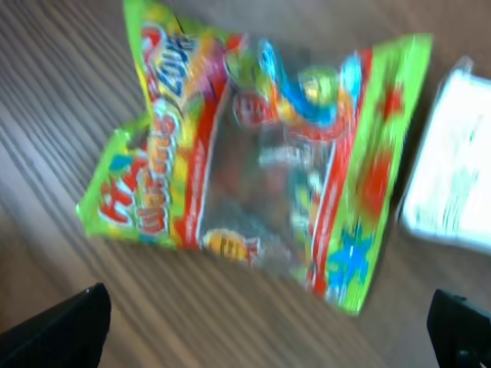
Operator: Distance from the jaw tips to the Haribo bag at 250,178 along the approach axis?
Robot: 0.08 m
